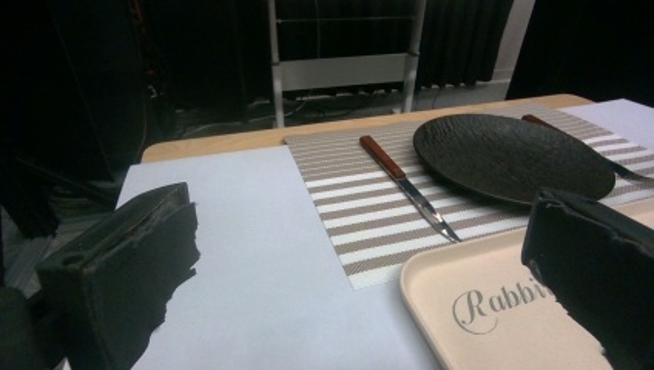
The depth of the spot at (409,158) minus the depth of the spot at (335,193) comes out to six centimetres.
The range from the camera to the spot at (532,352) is twenty-one centimetres.
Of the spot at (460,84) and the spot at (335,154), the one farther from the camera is the spot at (460,84).
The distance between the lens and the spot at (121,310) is six centimetres.
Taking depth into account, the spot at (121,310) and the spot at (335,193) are twenty-nine centimetres apart.
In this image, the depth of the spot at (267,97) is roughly two hundred fourteen centimetres.
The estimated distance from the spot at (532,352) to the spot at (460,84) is two hundred sixty-five centimetres.
